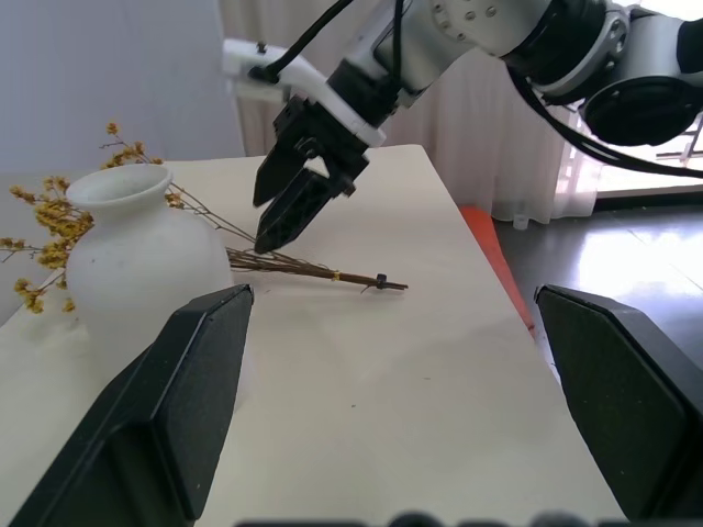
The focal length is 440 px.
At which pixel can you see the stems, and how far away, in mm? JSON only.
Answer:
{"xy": [298, 267], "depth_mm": 368}

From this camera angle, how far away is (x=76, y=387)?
0.290 metres

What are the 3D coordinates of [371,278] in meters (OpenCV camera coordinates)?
(0.017, 0.011, 0.359)

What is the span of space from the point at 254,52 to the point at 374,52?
0.252 ft

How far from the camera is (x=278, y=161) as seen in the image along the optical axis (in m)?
0.314

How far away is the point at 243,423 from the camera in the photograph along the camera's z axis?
10.13 inches

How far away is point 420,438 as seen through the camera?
24.1cm

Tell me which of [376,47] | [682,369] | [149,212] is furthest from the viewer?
[376,47]

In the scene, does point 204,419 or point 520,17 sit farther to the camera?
point 520,17

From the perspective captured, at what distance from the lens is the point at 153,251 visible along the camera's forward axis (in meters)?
0.211

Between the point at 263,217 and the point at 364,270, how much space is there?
0.108 m

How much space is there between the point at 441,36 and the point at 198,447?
280mm

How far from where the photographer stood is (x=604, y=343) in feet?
0.252

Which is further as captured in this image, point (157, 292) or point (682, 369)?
point (157, 292)

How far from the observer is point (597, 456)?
79mm

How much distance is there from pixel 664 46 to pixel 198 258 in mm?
295

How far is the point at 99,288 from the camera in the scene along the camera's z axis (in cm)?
20.1

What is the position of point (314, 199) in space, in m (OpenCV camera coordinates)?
(-0.025, -0.045, 0.297)
